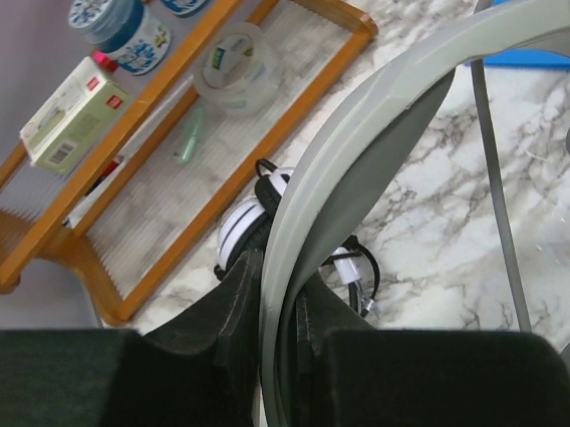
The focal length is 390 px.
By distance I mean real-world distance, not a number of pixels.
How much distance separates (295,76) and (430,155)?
0.214m

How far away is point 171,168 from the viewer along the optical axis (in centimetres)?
57.2

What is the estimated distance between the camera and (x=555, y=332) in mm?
318

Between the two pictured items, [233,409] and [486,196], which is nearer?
[233,409]

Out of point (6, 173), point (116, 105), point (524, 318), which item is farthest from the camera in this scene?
point (6, 173)

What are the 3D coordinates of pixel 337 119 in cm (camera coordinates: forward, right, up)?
(10.0, 1.3, 2.4)

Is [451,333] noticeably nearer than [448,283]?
Yes

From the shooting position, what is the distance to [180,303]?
503mm

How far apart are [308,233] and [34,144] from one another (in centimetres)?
40.4

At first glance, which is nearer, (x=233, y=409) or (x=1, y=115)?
(x=233, y=409)

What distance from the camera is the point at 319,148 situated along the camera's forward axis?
0.100m

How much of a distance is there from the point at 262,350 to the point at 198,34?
36.1 centimetres

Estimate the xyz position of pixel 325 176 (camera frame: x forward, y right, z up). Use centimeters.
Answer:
(9.4, 1.0, 0.9)

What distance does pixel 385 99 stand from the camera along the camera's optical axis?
0.296 ft

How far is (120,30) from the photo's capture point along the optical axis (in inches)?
14.27

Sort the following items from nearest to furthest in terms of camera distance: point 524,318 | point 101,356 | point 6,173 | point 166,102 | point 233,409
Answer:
point 101,356
point 233,409
point 524,318
point 6,173
point 166,102

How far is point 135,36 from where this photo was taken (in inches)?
14.64

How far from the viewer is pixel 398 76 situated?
9.0 centimetres

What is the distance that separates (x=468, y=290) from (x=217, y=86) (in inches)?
14.66

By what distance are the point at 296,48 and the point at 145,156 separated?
0.892 feet

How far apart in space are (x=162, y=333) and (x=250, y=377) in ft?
0.105

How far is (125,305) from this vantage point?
513 mm

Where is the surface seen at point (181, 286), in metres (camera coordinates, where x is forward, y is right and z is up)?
(0.509, -0.133, -0.093)
